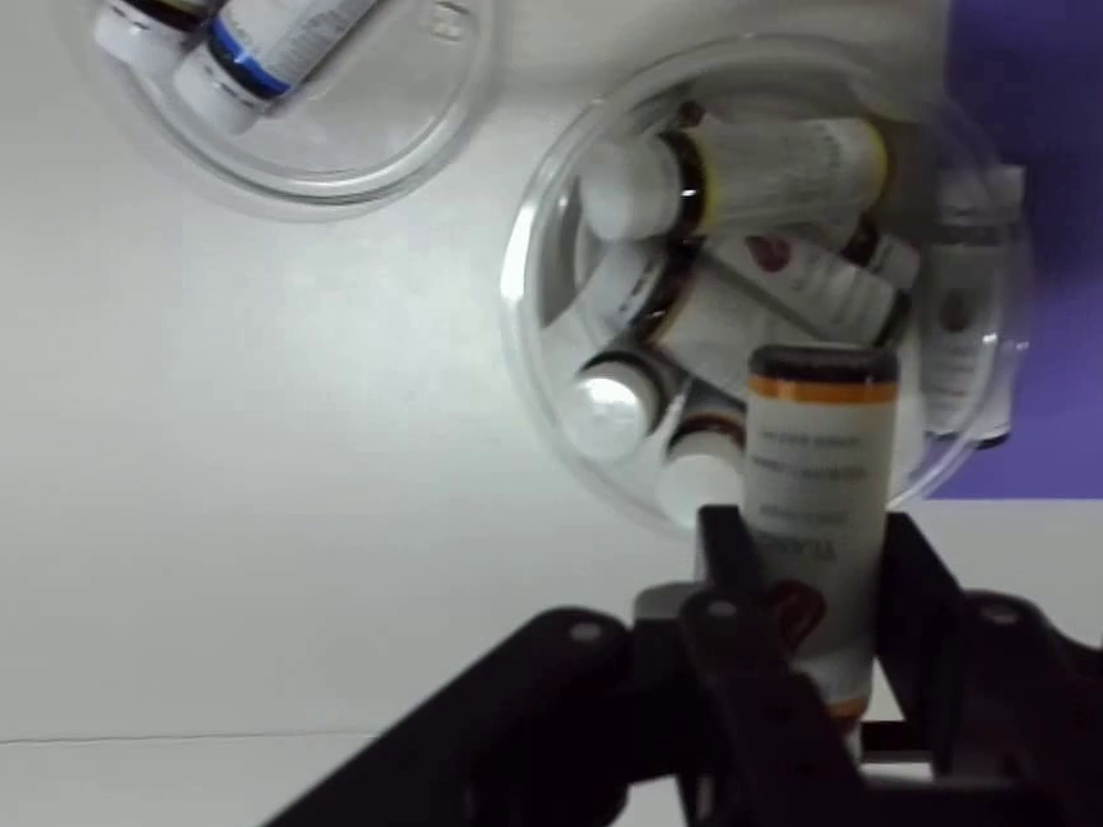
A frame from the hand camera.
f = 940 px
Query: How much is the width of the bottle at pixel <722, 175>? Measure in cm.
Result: 2.4 cm
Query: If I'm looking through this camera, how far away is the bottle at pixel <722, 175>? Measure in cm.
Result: 20.9 cm
